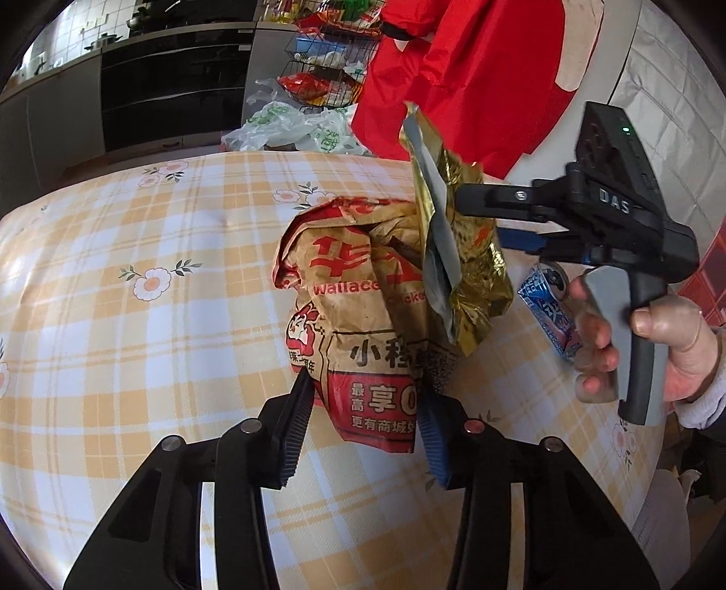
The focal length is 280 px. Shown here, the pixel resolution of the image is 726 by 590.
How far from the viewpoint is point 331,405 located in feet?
0.334

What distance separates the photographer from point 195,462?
6.3 centimetres

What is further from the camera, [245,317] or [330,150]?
[330,150]

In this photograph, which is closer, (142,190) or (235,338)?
(235,338)

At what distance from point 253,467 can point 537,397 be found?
0.675 ft

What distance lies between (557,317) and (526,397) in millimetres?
114

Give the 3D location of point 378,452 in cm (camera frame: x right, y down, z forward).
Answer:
(0.9, 7.9, 13.0)

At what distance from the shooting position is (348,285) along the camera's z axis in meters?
0.110

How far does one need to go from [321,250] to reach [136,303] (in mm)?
135

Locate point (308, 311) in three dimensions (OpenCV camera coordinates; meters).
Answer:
(-0.022, 0.004, 0.115)

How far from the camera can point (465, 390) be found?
0.168 metres

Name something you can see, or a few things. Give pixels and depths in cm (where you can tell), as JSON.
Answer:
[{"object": "red garment", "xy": [458, 77], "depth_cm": 30.0}, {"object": "gold foil wrapper", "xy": [463, 253]}, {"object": "checked tablecloth", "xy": [136, 236], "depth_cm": 17.3}]

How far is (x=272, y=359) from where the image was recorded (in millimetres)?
149

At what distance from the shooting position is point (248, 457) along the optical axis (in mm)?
63

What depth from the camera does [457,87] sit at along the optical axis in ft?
1.026

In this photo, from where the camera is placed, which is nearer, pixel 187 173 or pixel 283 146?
pixel 187 173

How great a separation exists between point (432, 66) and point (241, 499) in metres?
0.492

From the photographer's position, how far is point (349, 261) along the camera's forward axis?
0.385ft
